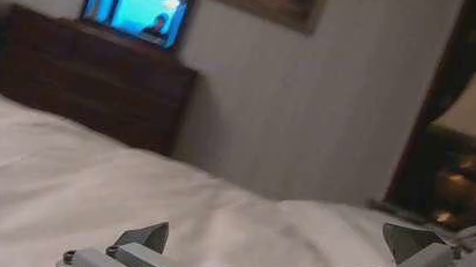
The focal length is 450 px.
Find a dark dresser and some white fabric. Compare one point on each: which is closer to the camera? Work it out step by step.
Dark dresser: at (90, 75), depth: about 265.9 cm
White fabric: at (2, 185), depth: about 67.8 cm
Depths: 67.8 < 265.9
Answer: white fabric
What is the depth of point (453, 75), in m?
3.126
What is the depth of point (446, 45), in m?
3.206
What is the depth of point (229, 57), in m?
3.181
